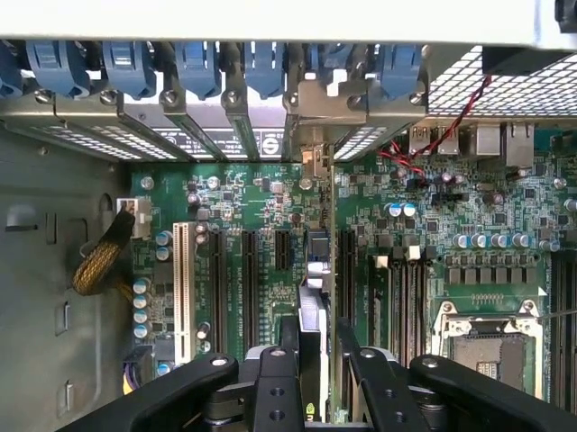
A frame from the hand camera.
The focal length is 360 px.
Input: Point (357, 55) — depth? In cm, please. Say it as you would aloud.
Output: Eleven centimetres.
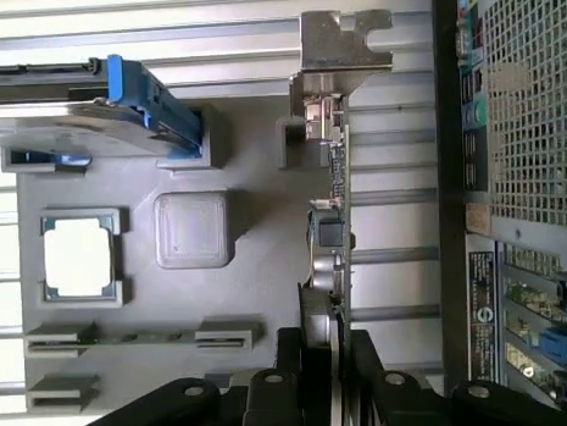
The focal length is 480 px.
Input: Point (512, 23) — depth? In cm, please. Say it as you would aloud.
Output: Twenty-three centimetres.
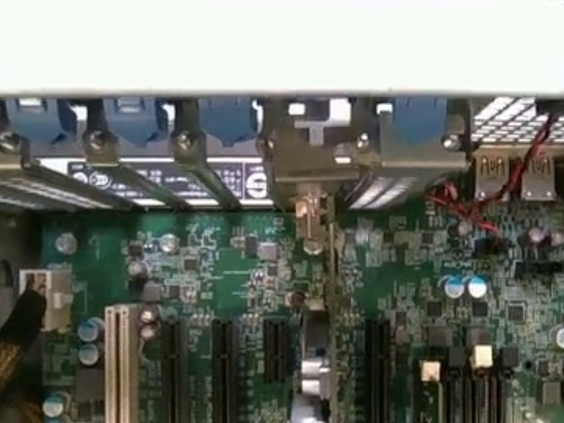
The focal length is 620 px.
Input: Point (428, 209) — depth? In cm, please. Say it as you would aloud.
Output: Twenty-five centimetres.
